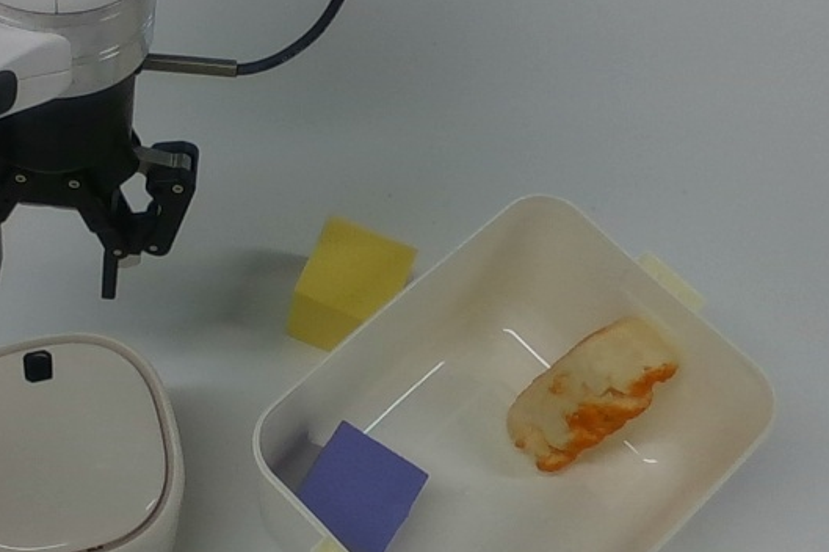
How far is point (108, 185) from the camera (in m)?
0.668
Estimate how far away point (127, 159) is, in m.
0.655
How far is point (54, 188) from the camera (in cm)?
67.4
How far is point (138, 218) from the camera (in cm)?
71.0
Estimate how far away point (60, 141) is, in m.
0.609
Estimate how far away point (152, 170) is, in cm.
66.7
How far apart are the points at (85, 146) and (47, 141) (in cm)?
1.7
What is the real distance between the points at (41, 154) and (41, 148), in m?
0.004
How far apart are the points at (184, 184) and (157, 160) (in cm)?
1.7
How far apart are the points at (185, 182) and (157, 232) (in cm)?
4.0
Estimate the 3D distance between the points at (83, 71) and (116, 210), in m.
0.135
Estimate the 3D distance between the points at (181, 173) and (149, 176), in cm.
1.7
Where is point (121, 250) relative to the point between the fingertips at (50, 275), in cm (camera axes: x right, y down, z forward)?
4.0, -1.2, -4.2
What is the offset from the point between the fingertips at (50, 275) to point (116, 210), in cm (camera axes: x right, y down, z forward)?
3.9, -3.1, -5.4
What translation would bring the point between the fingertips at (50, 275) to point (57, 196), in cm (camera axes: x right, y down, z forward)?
1.1, -3.7, -7.0
